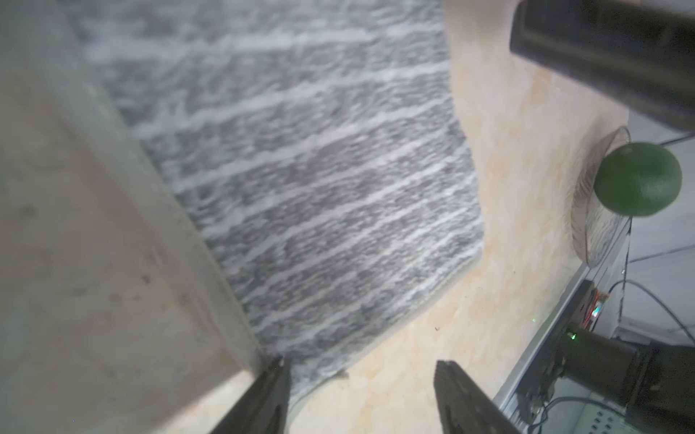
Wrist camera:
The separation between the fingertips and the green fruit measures 33.3 centimeters.
